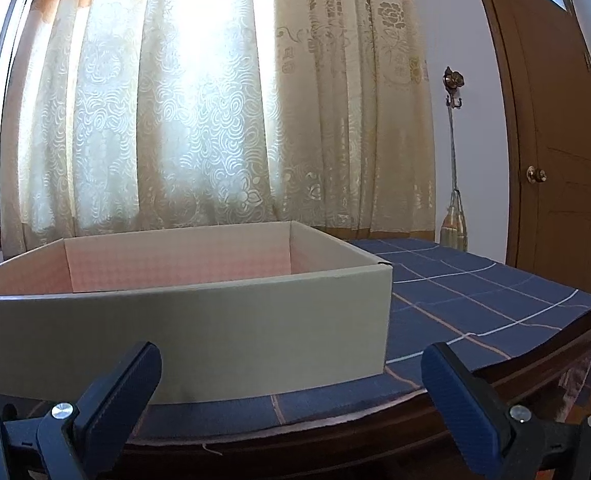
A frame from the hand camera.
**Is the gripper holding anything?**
No, the gripper's fingers are open and not holding anything.

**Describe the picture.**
An open cream box with a pinkish inside sits on a dark blue surface with crossing lines, in front of patterned curtains, with a brown door to the right and two dark gripper fingers at the bottom.

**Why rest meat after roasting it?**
Resting lets the juices settle back through the meat so it stays moist when cut.

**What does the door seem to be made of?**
Brown wood

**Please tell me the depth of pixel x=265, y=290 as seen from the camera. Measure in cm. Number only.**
17.5

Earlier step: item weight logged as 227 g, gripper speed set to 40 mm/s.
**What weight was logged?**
The logged weight was 227 g.

